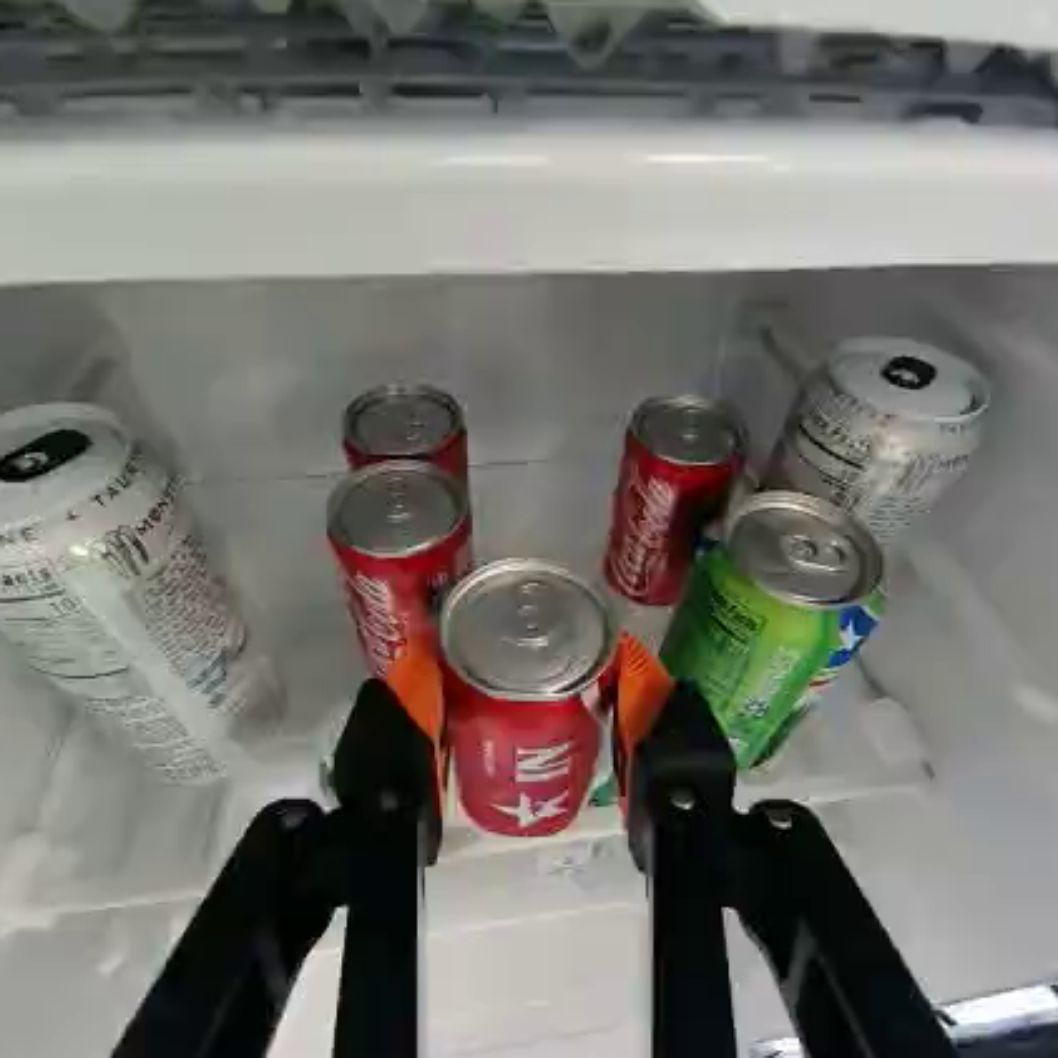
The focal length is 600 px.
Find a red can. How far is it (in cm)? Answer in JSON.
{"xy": [526, 750], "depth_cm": 15.7}
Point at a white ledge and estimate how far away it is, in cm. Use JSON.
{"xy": [508, 204], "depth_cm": 7.7}
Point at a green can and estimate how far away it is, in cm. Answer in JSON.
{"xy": [770, 624], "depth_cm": 19.7}
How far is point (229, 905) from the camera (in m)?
0.105
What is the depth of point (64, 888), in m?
0.233
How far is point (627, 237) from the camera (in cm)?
8.3
